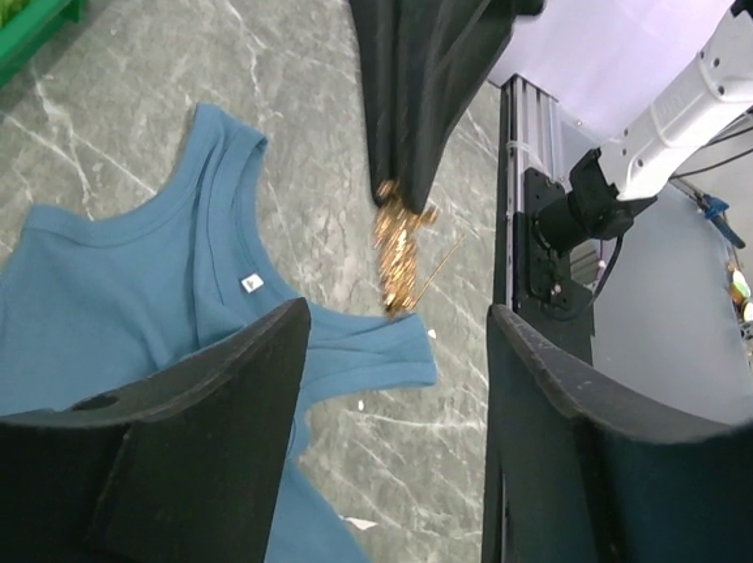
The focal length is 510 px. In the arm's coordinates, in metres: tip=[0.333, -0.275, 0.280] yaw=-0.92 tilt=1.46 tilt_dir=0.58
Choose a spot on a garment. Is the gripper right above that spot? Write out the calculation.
Garment: at (111, 299)
Where the gripper would land: (208, 455)
Offset right in the picture ≈ -0.085 m
Offset up in the picture ≈ 0.088 m
Picture right, in the arm's axes = (cos(yaw), sin(yaw)) = (cos(-0.92), sin(-0.92)) = (0.606, -0.796)
Picture up, in the arm's axes = (-sin(yaw), cos(yaw)) = (0.796, 0.606)
Move = offset right * picture right + offset up * picture up = -0.085 * (0.606, -0.796) + 0.088 * (0.796, 0.606) = (0.019, 0.121) m
Goal = tip + move = (0.333, -0.275) + (0.019, 0.121) = (0.352, -0.154) m
Distance to move = sqrt(0.019^2 + 0.121^2) = 0.122 m
Lined up (within 0.02 m)? 0.122 >= 0.02, so no
